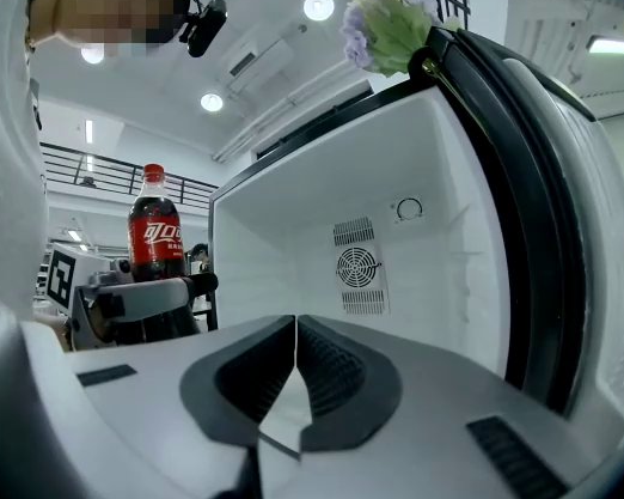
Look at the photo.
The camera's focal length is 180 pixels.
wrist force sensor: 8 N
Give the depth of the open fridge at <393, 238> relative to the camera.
335 millimetres.
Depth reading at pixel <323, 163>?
225 millimetres.
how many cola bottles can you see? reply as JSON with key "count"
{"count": 1}
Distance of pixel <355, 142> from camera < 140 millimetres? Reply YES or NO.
NO.
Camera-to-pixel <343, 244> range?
394 millimetres.
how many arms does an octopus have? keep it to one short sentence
An octopus has eight arms.
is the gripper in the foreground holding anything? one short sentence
No, the foreground gripper's jaws are empty.
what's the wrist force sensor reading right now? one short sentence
The wrist force sensor reads 8 N.
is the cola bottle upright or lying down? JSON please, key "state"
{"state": "upright"}
